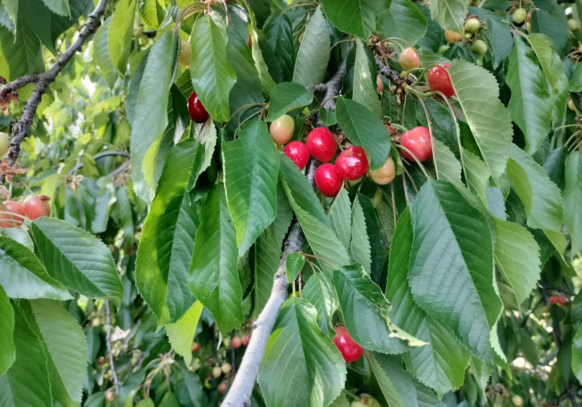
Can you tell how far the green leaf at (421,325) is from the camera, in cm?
31.9 cm
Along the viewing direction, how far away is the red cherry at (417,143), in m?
0.349 m
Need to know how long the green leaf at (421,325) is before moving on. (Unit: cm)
10.7 cm
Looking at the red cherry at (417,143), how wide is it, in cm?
2.3 cm
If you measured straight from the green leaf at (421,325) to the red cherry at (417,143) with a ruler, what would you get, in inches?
4.7 in
